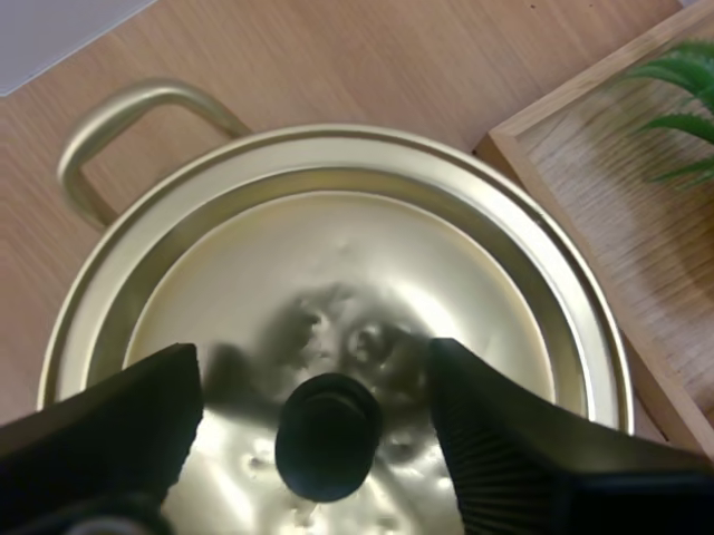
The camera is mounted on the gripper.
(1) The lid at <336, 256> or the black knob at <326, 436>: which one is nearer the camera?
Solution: the black knob
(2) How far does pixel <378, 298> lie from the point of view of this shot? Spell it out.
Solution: thirteen centimetres
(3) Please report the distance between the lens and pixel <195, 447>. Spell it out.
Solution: thirteen centimetres
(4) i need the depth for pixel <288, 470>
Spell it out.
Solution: ten centimetres
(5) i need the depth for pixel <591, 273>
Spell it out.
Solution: thirteen centimetres
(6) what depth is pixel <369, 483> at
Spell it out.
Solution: twelve centimetres
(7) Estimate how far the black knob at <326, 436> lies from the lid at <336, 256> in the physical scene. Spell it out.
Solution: five centimetres
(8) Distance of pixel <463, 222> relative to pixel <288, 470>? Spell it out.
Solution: eight centimetres
